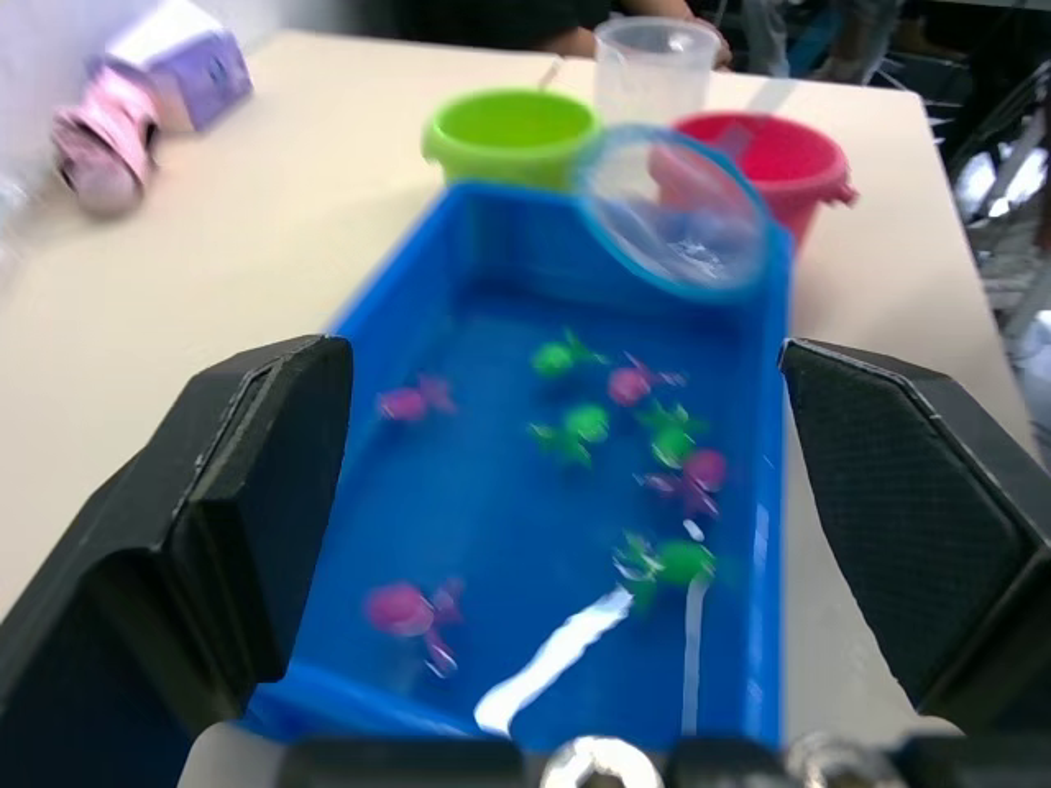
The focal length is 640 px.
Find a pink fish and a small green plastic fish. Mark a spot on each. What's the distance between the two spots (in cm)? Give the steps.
Pink fish: at (406, 403), depth ≈ 32.5 cm
Small green plastic fish: at (585, 426), depth ≈ 30.5 cm
Difference in the image plane ≈ 8.9 cm
Depth difference = 32.5 - 30.5 = 2.0 cm
Straight-line distance = √(difference in the image plane² + depth difference²) = √(8.9² + 2.0²) = 9.1 cm
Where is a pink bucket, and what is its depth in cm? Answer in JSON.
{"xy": [775, 155], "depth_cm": 40.1}
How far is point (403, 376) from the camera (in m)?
0.34
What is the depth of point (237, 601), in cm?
6.3
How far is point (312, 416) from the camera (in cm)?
7.8
